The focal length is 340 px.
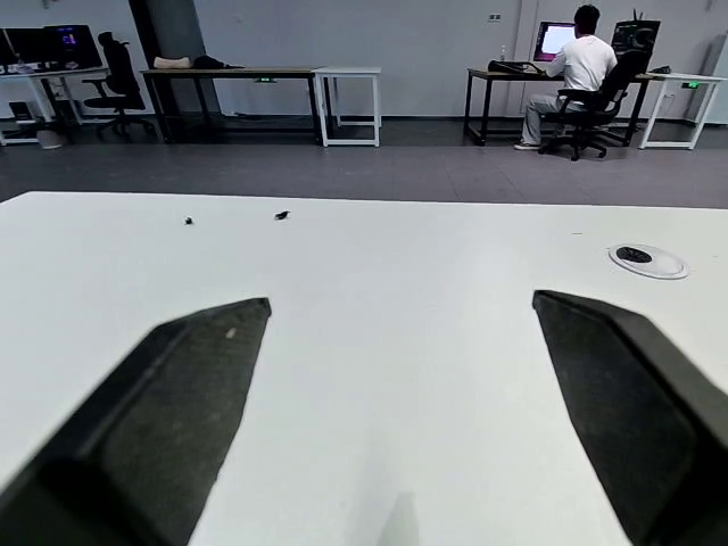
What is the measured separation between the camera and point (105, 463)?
0.045 m

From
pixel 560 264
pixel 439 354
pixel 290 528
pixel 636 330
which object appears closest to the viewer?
pixel 636 330

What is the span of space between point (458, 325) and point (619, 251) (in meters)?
0.228

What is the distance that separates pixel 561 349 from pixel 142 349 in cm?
8.8

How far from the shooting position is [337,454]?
181 millimetres

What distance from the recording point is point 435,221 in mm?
428

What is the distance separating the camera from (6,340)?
253 mm

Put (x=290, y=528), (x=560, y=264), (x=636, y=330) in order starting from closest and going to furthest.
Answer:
1. (x=636, y=330)
2. (x=290, y=528)
3. (x=560, y=264)

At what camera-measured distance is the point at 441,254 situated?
362 mm

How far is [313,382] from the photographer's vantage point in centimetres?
21.9

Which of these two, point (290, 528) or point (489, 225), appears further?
point (489, 225)

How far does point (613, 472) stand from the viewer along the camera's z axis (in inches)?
2.56

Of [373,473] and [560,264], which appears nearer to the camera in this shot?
[373,473]

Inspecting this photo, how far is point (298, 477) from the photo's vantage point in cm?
17.2

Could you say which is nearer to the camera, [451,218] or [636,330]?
[636,330]

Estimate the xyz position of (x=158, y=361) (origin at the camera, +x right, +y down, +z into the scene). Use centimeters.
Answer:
(-3.6, 1.2, 5.7)

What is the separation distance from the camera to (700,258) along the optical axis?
0.358 meters

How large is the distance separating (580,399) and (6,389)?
0.314m

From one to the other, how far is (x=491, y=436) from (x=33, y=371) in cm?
29.6

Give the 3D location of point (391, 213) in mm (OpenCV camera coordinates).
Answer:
(24, -100, 448)

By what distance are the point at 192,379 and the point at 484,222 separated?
41.2 cm

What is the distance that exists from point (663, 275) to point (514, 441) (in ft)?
0.864

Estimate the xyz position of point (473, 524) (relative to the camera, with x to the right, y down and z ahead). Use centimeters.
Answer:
(4.5, 10.5, 15.4)
